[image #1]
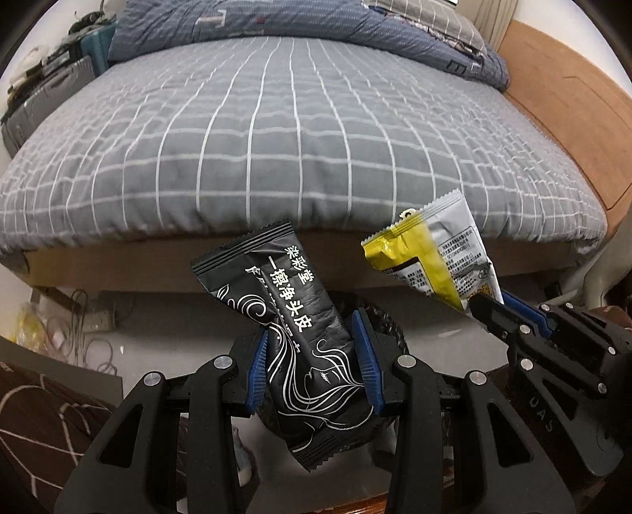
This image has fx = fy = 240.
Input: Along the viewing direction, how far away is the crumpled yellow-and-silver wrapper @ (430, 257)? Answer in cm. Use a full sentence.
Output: Along the camera's viewing axis, the crumpled yellow-and-silver wrapper @ (430, 257) is 13.3 cm out.
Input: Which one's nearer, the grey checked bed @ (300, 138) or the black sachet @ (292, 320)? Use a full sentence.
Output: Of the grey checked bed @ (300, 138) and the black sachet @ (292, 320), the shallower in depth is the black sachet.
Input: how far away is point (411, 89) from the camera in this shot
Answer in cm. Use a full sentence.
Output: The image puts point (411, 89) at a depth of 38.4 cm.
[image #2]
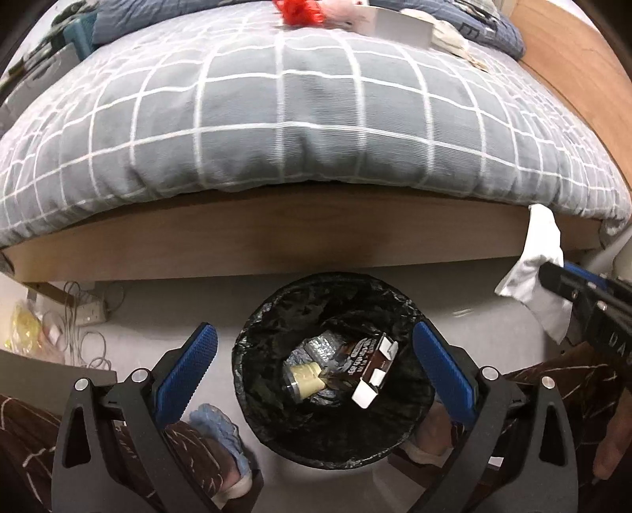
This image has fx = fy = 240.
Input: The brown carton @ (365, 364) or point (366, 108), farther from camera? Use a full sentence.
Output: Of the brown carton @ (365, 364) and point (366, 108), the more distant from the viewpoint is the brown carton @ (365, 364).
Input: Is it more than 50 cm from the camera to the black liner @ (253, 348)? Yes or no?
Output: no
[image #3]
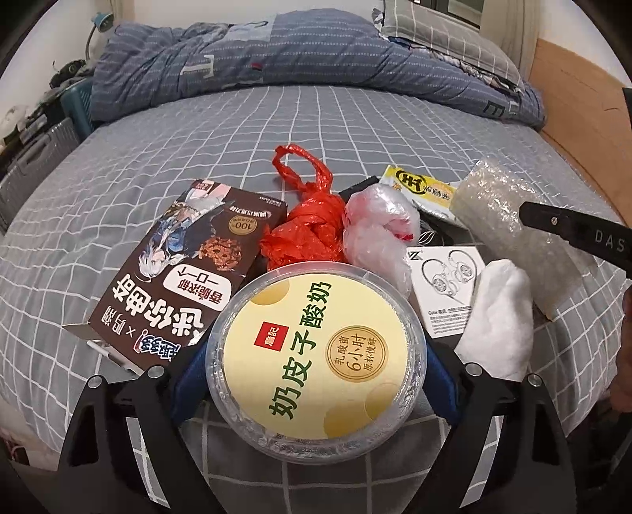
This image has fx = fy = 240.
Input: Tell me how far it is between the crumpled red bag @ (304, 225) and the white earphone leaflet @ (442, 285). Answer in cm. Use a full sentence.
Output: Going straight from the crumpled red bag @ (304, 225) to the white earphone leaflet @ (442, 285) covers 9.9 cm.
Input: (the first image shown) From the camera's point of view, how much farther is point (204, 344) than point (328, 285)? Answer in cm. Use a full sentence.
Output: Relative to the camera, point (204, 344) is deeper than point (328, 285) by 17.1 cm.
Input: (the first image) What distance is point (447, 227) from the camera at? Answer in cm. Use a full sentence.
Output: The camera is separated from point (447, 227) by 12.6 cm.
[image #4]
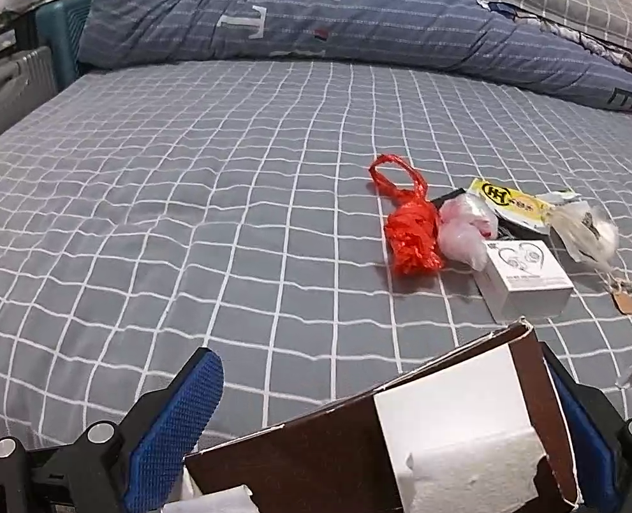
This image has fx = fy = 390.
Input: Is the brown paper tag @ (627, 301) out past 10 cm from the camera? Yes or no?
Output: yes
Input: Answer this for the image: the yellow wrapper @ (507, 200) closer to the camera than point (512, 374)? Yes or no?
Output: no
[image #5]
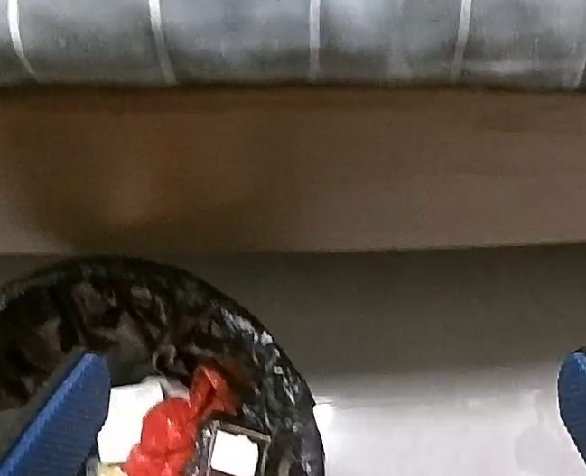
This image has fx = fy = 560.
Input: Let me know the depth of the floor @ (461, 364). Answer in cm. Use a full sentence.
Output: Along the camera's viewing axis, the floor @ (461, 364) is 57.6 cm out.
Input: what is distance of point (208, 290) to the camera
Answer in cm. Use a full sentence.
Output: Point (208, 290) has a depth from the camera of 35.5 cm.
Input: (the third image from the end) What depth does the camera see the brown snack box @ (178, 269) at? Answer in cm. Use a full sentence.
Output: Along the camera's viewing axis, the brown snack box @ (178, 269) is 13.2 cm out.
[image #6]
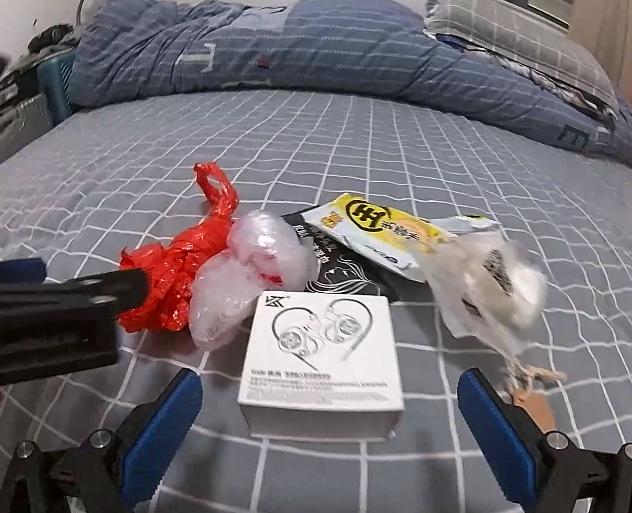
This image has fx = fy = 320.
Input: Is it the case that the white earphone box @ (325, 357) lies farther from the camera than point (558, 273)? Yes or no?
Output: no
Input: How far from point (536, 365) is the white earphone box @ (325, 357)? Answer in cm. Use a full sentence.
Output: The estimated distance from point (536, 365) to the white earphone box @ (325, 357) is 15.7 cm.
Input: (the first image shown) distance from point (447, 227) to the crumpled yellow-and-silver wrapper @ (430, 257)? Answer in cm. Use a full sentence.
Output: The 3D distance between point (447, 227) and the crumpled yellow-and-silver wrapper @ (430, 257) comes to 2.1 cm.
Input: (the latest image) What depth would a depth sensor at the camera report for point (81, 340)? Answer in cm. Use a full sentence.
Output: Point (81, 340) appears at a camera distance of 8.5 cm.
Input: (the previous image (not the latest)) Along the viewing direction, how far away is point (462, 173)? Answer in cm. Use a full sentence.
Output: The distance from the camera to point (462, 173) comes out to 27.8 cm.
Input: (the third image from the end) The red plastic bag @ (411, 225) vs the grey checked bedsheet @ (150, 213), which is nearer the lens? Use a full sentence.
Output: For the red plastic bag @ (411, 225) versus the grey checked bedsheet @ (150, 213), closer to the camera is the red plastic bag.
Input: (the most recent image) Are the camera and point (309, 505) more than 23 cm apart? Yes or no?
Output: no
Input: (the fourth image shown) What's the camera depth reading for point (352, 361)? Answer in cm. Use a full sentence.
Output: The image puts point (352, 361) at a depth of 28.4 cm.
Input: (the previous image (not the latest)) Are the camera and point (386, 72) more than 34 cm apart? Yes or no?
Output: no
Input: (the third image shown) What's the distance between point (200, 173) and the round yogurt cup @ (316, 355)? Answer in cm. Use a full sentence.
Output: The vector from point (200, 173) to the round yogurt cup @ (316, 355) has a length of 29.4 cm.
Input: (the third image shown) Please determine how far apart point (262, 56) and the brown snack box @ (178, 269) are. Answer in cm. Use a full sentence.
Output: The distance separating point (262, 56) and the brown snack box @ (178, 269) is roughly 75.5 cm.
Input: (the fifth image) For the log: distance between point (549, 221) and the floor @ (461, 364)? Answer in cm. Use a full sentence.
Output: Measured point to point, point (549, 221) and the floor @ (461, 364) are 28.4 cm apart.
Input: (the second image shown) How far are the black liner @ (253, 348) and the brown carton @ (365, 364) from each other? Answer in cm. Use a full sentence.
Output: A string stretched from the black liner @ (253, 348) to the brown carton @ (365, 364) would measure 17.8 cm.
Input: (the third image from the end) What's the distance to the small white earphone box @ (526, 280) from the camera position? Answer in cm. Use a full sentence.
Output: From where the picture was taken, the small white earphone box @ (526, 280) is about 29.4 cm away.
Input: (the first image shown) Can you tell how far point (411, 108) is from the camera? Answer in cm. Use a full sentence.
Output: Point (411, 108) has a depth from the camera of 32.4 cm.
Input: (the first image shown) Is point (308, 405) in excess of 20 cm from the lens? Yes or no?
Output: no
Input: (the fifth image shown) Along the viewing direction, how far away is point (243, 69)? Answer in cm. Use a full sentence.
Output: Relative to the camera, point (243, 69) sits at a depth of 17.8 cm.
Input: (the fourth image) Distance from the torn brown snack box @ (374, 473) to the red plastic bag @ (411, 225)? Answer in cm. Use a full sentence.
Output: The distance of the red plastic bag @ (411, 225) from the torn brown snack box @ (374, 473) is about 27.2 cm.
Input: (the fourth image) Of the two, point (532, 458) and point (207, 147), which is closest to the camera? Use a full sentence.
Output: Checking point (532, 458) against point (207, 147), the one with less depth is point (532, 458).
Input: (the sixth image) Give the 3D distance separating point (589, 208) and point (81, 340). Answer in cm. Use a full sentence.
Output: In the real scene, point (589, 208) and point (81, 340) are separated by 62.9 cm, point to point.
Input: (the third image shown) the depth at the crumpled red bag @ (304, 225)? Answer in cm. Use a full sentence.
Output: Looking through the camera, the crumpled red bag @ (304, 225) is about 15.8 cm away.
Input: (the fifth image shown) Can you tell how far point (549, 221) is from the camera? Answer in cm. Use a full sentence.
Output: The camera is separated from point (549, 221) by 33.6 cm.
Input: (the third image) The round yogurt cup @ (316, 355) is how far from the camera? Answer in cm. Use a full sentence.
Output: The camera depth at the round yogurt cup @ (316, 355) is 8.3 cm.
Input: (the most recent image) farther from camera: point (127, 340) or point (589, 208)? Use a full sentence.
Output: Of point (127, 340) and point (589, 208), the one with the larger depth is point (589, 208).
